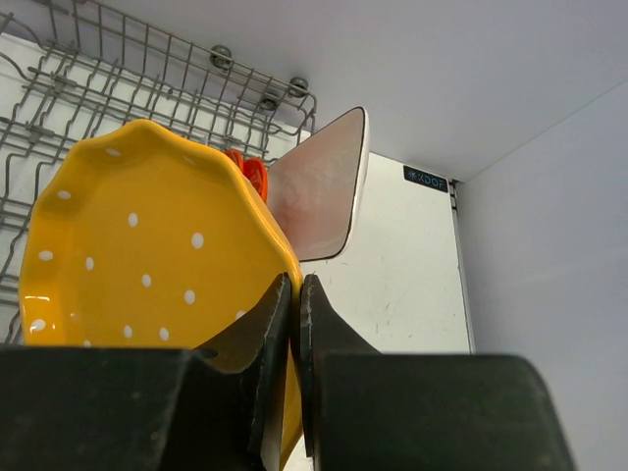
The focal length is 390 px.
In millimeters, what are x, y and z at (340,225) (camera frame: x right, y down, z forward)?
(24, -14, 348)

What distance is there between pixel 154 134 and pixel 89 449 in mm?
164

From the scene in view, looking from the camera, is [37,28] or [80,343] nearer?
[80,343]

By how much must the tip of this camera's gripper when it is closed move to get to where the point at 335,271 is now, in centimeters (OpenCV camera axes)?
(3.8, 3.0, 45.2)

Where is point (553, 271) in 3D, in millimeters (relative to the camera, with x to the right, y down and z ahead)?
(376, 47, 597)

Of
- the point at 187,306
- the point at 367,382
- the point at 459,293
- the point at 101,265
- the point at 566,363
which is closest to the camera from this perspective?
the point at 367,382

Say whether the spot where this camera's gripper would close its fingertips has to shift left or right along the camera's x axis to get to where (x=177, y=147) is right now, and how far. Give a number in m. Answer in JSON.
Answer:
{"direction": "left", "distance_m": 0.054}

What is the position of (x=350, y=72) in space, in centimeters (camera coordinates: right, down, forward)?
(5.4, -25.2, 57.1)

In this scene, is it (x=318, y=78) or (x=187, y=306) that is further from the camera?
(x=318, y=78)

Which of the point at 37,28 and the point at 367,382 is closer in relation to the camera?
the point at 367,382

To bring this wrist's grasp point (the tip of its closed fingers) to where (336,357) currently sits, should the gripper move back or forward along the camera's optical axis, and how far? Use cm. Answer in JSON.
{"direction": "back", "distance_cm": 11.5}

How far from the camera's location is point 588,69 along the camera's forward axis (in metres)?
0.54

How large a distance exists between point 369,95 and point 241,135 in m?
0.21

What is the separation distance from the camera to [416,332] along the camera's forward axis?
0.63 m

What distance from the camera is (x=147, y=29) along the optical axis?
50.5cm

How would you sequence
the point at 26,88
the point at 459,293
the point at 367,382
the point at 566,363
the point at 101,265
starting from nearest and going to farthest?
1. the point at 367,382
2. the point at 101,265
3. the point at 26,88
4. the point at 566,363
5. the point at 459,293

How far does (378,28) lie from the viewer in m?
0.50

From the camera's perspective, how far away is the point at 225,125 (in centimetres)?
60.4

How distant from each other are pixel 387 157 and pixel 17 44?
23.50 inches

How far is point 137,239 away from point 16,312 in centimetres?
32.0

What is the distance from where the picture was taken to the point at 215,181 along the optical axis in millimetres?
170

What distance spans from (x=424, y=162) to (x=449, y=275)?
0.745 feet

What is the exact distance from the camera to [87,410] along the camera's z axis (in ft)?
0.10

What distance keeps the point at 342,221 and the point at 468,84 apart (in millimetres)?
382

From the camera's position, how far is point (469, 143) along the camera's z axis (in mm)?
700

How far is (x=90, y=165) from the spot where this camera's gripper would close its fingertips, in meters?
0.13

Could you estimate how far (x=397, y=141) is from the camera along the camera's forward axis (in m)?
0.71
